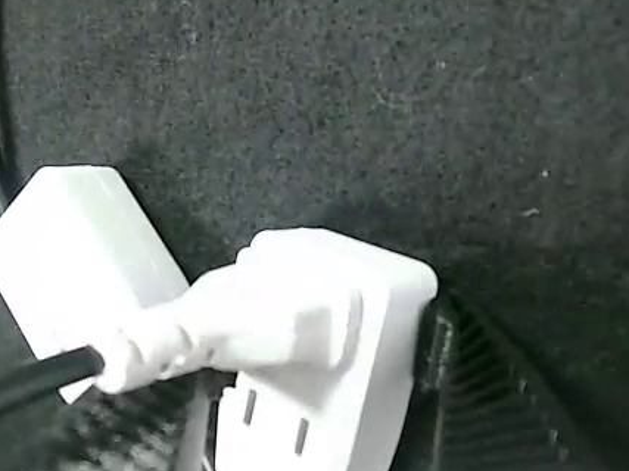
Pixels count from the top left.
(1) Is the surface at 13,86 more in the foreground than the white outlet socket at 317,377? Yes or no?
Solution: No
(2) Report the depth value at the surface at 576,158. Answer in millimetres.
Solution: Around 115 millimeters
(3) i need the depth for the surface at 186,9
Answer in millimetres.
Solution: Around 144 millimeters
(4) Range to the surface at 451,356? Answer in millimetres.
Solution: Around 109 millimeters
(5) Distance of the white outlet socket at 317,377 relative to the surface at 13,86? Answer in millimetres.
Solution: Around 113 millimeters
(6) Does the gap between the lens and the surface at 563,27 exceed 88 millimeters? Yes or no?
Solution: Yes
